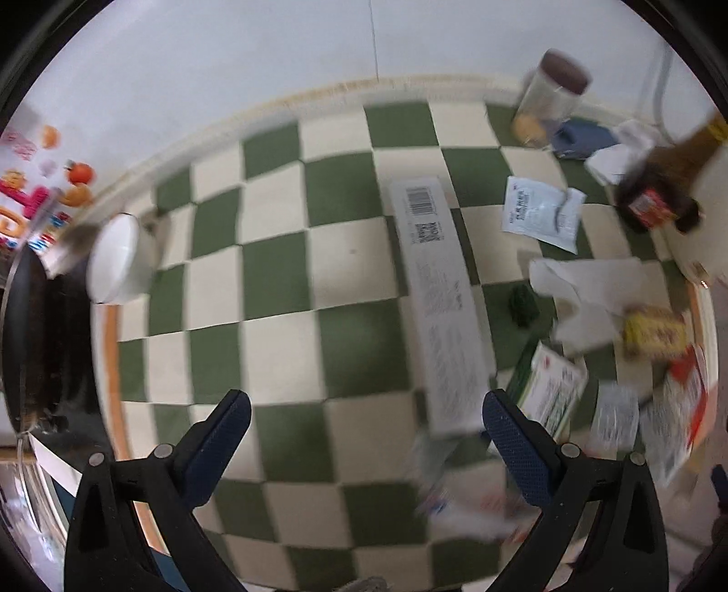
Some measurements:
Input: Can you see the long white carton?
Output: yep
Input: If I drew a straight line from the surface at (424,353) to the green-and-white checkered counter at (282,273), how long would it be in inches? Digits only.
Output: 6.1
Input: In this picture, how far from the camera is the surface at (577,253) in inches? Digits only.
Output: 9.8
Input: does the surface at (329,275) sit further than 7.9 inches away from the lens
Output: yep
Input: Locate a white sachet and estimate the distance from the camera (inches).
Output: (541,214), 10.1 inches
